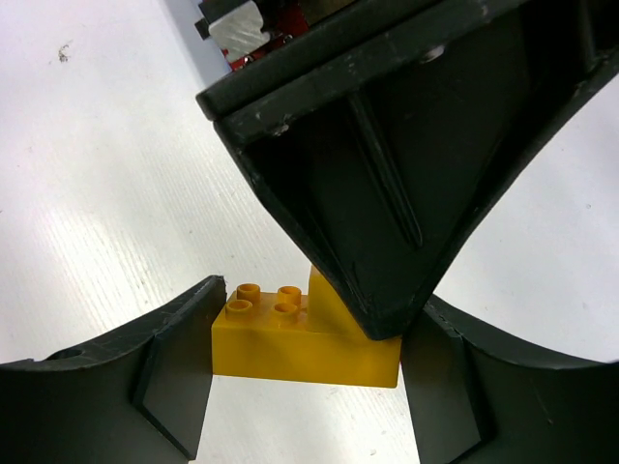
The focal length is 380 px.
Tell me the distance from the viewpoint to the spot at [531, 330]. Answer in cm. No need to be exact. Just the number.
30
Which is the closer of the two, the spot at [421, 356] or the spot at [253, 214]?
spot at [421, 356]
Tell me the distance between the spot at [531, 330] and the spot at [405, 156]. Answer in cm. No need to be exact. Just the number.
29
distance from camera to the spot at [345, 170]? Answer in cm. No need to be exact. Just the number.
8
How far is the spot at [182, 331] from me, looking through this camera? Answer in cm. No need to be exact. Just the number.
10
The spot at [405, 156] is how far from the camera? Answer in cm. No need to be exact. Just the number.
8
